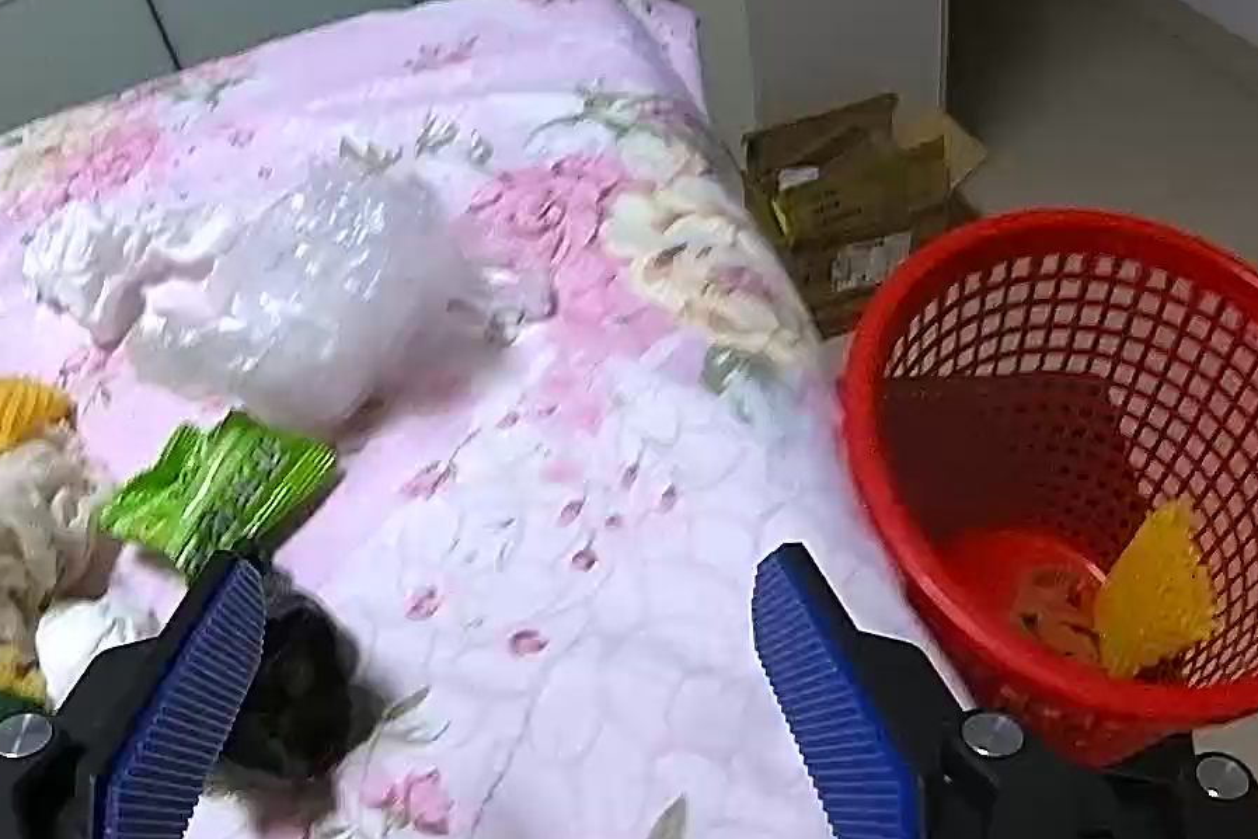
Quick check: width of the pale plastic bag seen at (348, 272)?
Approximately 3.6 in.
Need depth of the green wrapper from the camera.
That's 9.2 in.
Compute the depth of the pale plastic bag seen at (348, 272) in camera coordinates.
About 9.1 in from the camera.
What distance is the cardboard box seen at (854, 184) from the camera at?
Looks like 39.8 in.
